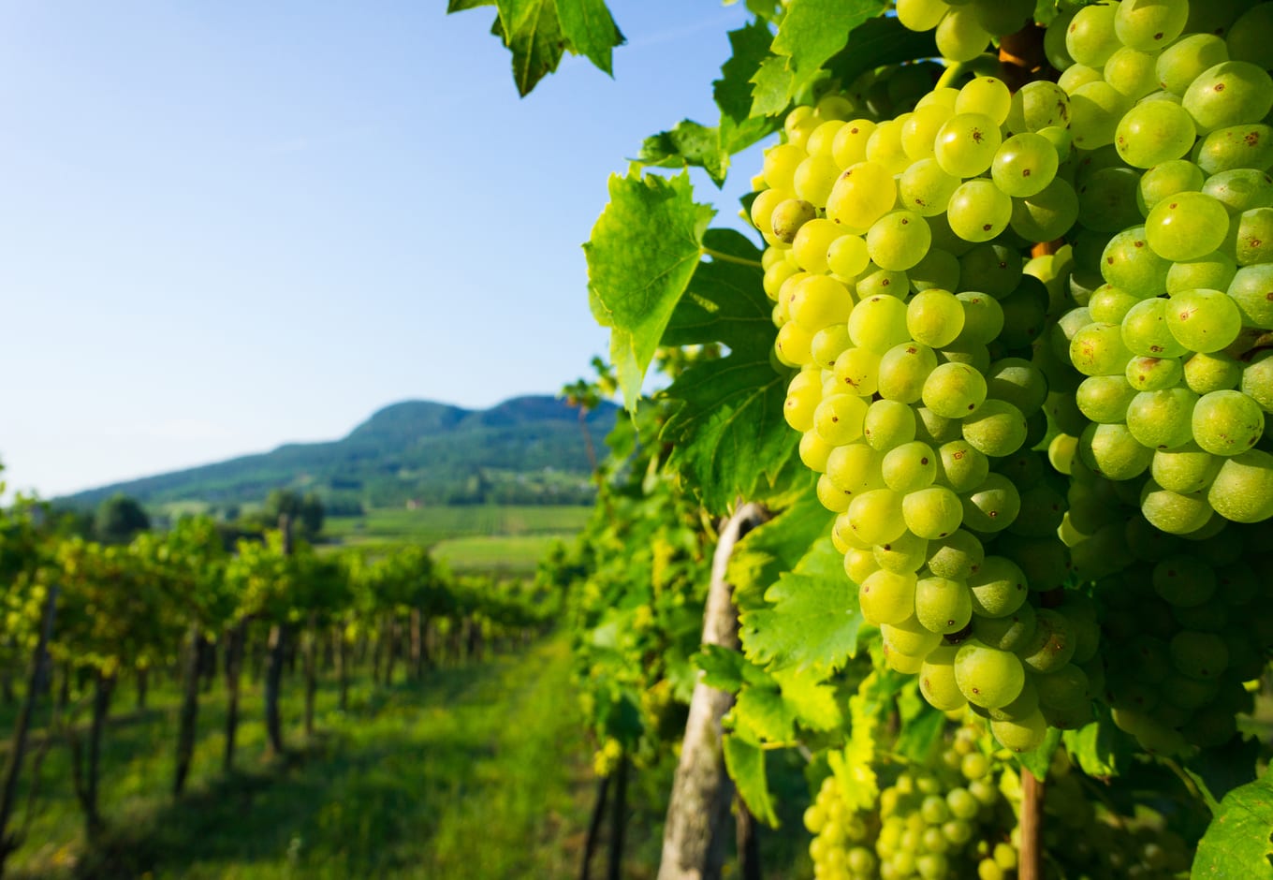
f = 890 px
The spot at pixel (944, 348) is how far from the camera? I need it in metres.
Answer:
0.172 metres
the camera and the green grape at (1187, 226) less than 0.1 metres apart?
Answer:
no
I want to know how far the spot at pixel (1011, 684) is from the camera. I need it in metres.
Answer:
0.172 metres
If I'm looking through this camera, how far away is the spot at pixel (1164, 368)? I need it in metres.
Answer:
0.171 metres
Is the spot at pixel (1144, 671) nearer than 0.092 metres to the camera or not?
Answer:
no
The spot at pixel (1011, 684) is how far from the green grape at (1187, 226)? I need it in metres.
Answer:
0.094 metres
